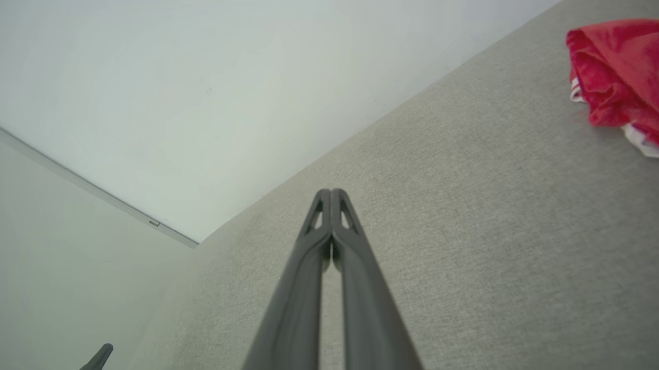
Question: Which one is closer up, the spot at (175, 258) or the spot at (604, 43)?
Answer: The spot at (604, 43).

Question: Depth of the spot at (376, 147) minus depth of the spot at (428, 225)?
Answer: Approximately 14.8 cm.

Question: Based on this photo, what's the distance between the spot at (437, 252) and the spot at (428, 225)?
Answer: Approximately 2.8 cm.

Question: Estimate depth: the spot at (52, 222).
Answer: Approximately 86.3 cm.

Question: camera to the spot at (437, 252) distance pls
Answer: Approximately 20.6 cm.

